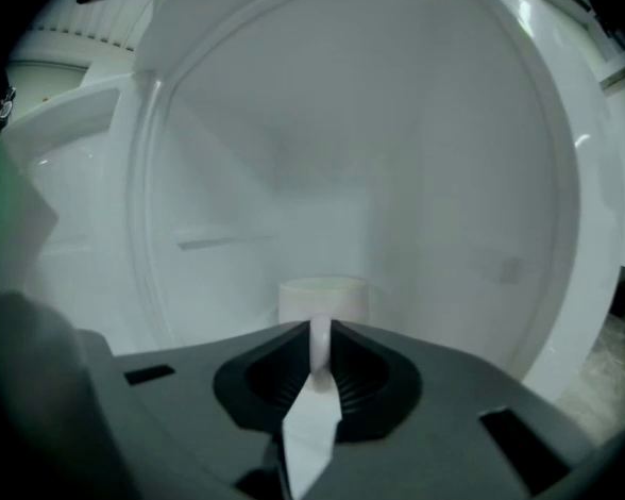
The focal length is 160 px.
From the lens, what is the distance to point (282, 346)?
0.246 ft

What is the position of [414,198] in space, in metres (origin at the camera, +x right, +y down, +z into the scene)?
(0.146, -0.074, 0.200)

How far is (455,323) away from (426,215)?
0.586 feet

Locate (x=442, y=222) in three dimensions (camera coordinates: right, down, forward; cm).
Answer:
(18.7, -3.8, 18.9)

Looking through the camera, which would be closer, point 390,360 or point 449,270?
point 390,360

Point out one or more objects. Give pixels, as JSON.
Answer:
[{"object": "cup", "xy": [322, 295]}]

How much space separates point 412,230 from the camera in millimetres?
206

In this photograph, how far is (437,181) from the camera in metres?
0.185

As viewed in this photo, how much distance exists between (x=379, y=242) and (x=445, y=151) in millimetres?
177

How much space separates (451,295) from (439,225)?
10.8cm

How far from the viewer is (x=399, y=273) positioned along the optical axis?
0.716 feet

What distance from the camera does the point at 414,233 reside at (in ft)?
0.674

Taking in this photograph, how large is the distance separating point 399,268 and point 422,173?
14.5cm

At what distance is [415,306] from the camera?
0.697 ft

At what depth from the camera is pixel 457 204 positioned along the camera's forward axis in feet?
0.582

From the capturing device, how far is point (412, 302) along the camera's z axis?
8.40 inches
